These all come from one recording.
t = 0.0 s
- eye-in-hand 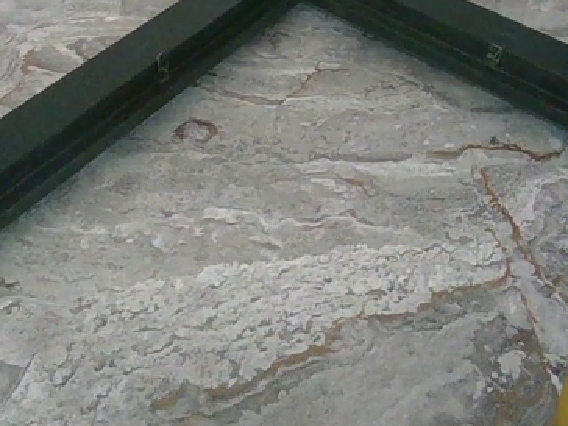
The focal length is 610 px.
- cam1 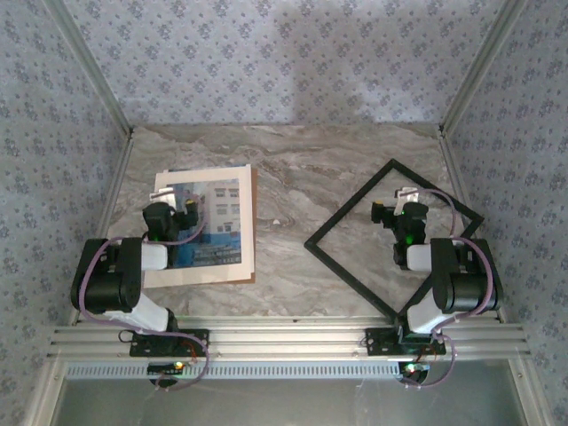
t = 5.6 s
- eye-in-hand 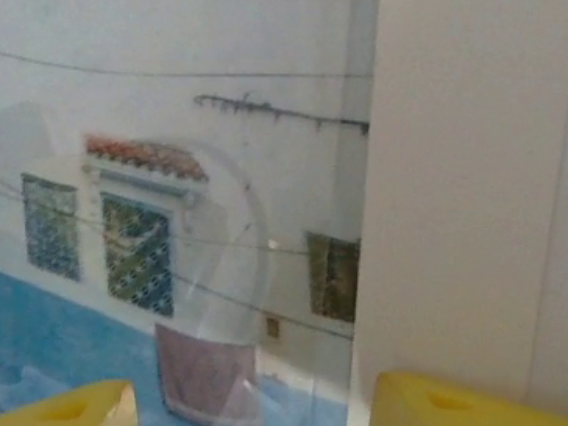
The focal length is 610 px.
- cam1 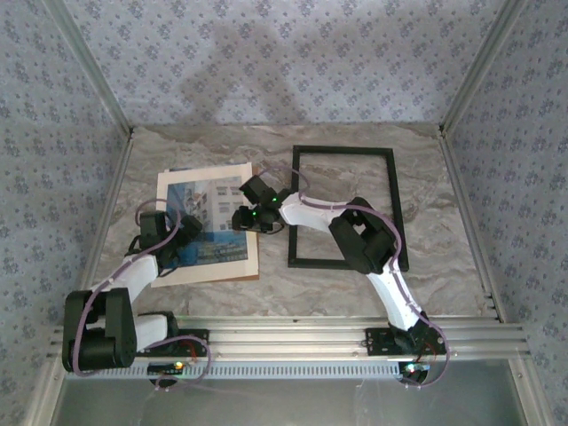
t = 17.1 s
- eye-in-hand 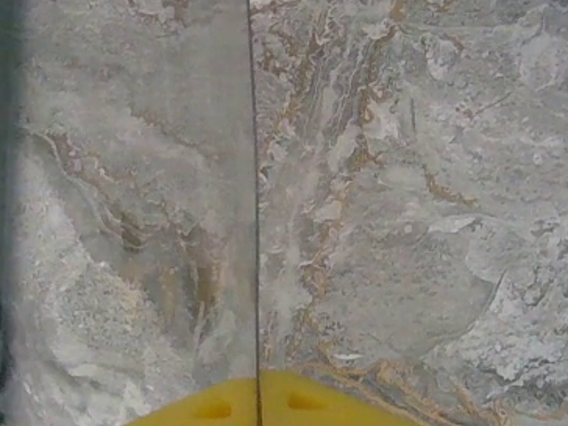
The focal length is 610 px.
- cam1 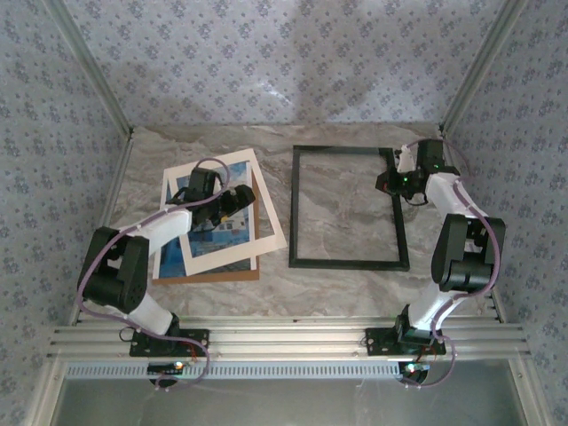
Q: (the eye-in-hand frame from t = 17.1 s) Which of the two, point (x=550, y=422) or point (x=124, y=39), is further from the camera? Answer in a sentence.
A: Looking at point (x=550, y=422) and point (x=124, y=39), the one further back is point (x=124, y=39).
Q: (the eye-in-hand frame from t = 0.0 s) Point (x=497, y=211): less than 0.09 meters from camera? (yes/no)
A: no
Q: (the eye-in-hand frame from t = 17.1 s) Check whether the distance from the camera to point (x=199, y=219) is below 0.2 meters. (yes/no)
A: no
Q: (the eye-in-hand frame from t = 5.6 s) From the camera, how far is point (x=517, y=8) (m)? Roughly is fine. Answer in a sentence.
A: Point (x=517, y=8) is at a depth of 0.07 meters.
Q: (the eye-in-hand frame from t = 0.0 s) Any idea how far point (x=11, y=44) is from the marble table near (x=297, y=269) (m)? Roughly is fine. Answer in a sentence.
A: Point (x=11, y=44) and the marble table near (x=297, y=269) sit about 0.15 meters from each other.
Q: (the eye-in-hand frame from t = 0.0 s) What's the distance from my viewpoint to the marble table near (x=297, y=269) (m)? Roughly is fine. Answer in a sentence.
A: Seen from the camera, the marble table near (x=297, y=269) lies at a depth of 0.18 meters.
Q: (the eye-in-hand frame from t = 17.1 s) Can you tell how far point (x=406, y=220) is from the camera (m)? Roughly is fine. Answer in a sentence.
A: The distance from the camera to point (x=406, y=220) is 0.20 meters.
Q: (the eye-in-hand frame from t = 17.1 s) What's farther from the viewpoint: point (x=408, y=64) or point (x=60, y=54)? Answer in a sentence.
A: For point (x=408, y=64) versus point (x=60, y=54), the deeper object is point (x=60, y=54).
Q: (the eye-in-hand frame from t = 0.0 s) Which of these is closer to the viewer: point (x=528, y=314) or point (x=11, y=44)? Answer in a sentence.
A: When point (x=528, y=314) and point (x=11, y=44) are compared by distance to the camera, the closer is point (x=528, y=314).
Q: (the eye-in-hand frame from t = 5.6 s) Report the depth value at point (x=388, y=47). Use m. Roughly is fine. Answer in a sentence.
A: From where the picture was taken, point (x=388, y=47) is about 0.08 meters away.
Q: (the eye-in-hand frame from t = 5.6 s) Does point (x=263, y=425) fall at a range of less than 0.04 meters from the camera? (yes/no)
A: no
